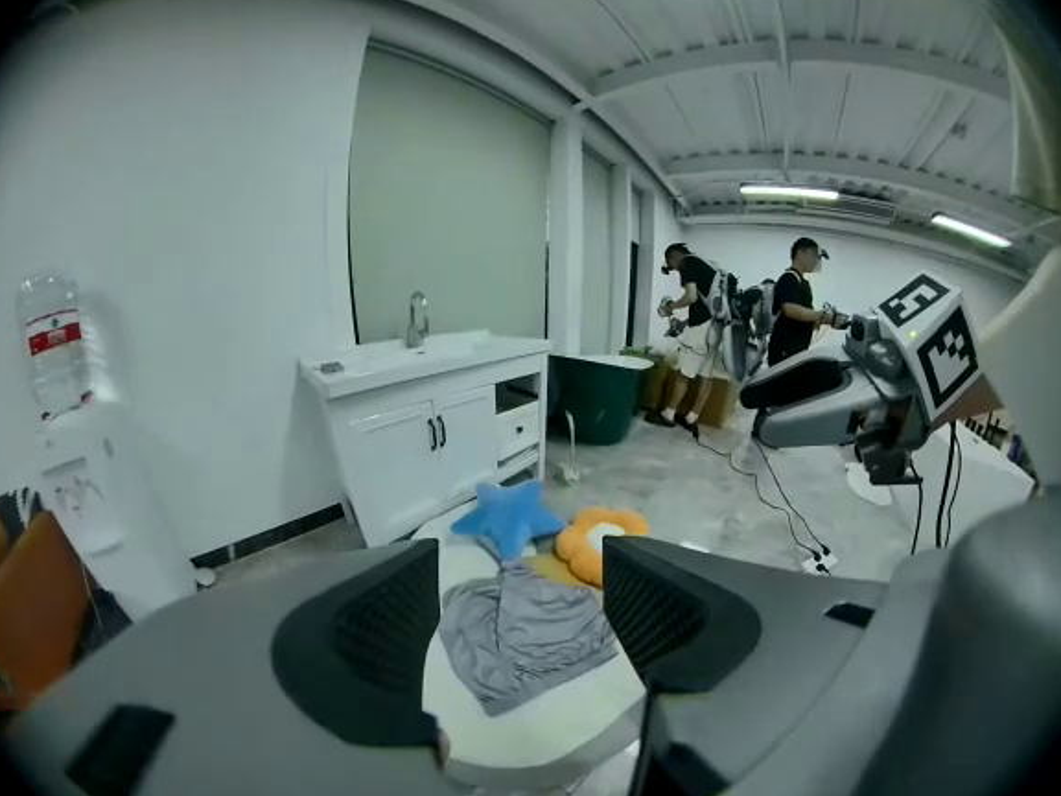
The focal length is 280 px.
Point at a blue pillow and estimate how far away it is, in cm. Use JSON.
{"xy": [509, 518], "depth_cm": 82.0}
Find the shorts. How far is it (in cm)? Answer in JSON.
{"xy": [697, 341], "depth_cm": 173.5}
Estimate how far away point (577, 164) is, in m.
1.789
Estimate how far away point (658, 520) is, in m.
1.145
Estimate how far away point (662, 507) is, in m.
1.224
